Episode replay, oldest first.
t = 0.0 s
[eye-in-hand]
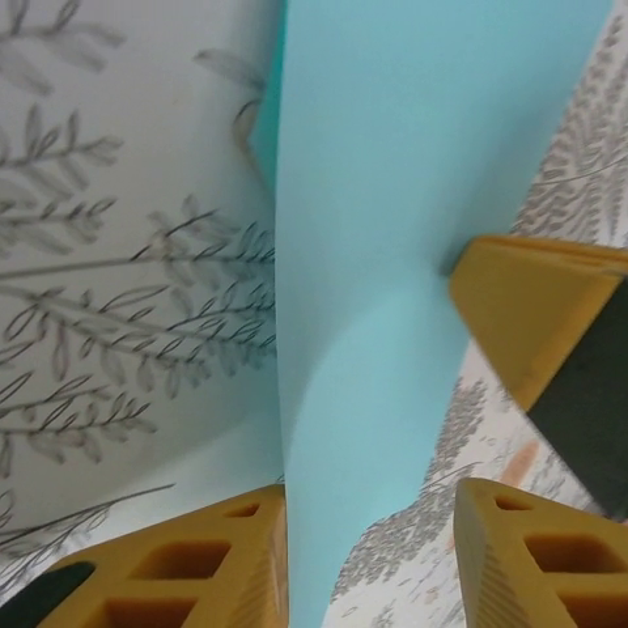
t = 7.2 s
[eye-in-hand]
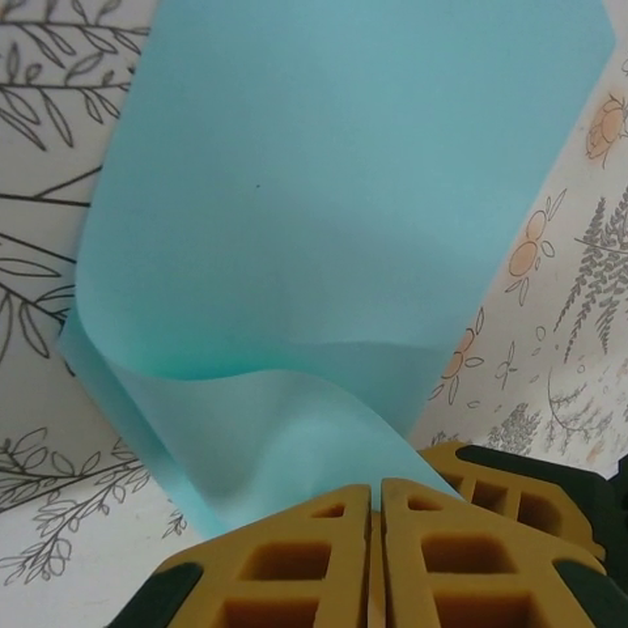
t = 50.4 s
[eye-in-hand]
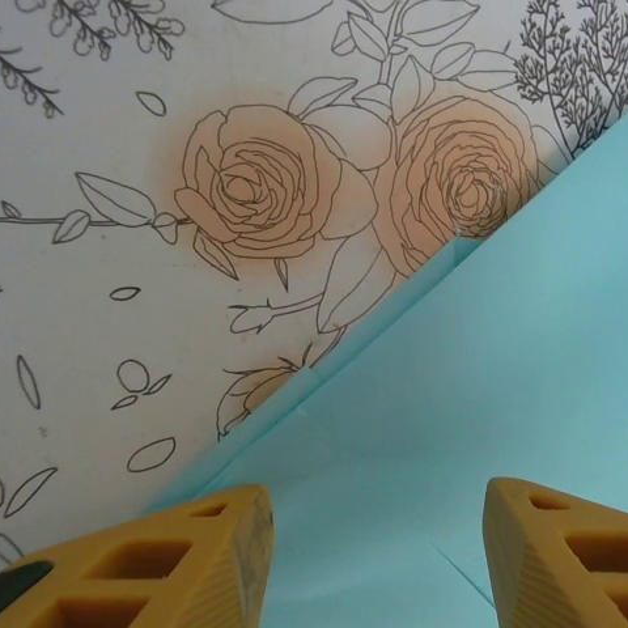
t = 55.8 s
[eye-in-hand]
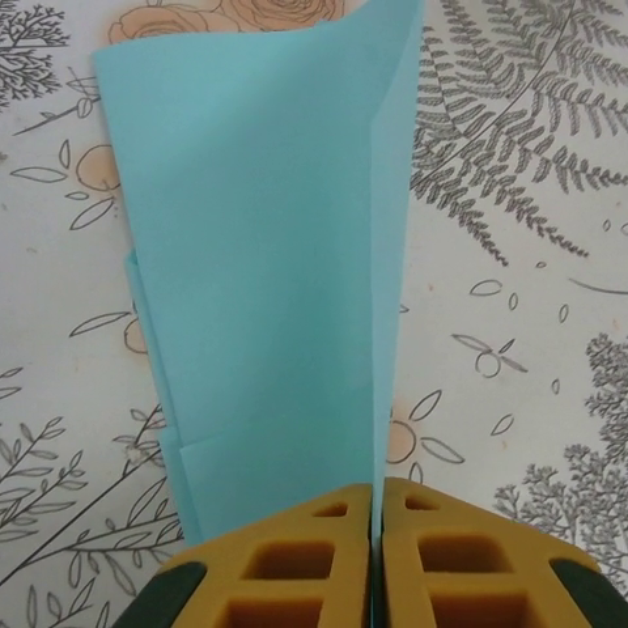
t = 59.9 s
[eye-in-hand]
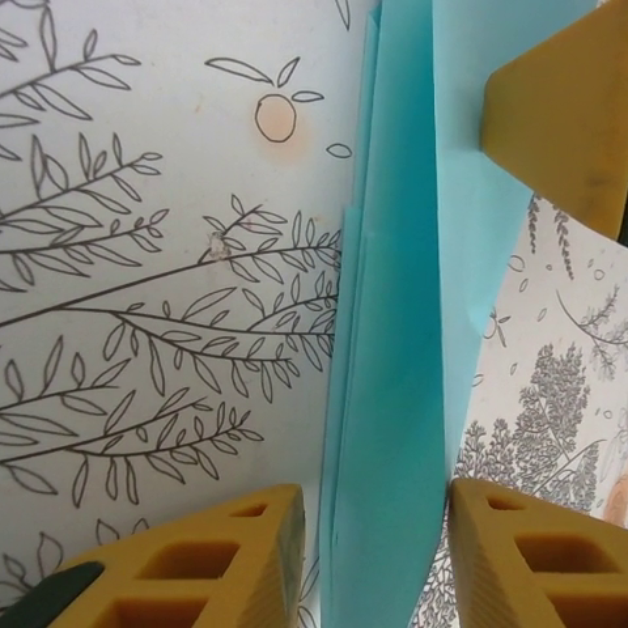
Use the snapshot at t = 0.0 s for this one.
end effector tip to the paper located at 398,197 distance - 6 cm
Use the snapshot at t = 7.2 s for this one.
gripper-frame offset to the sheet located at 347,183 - 1 cm to the left; 5 cm up; 3 cm forward
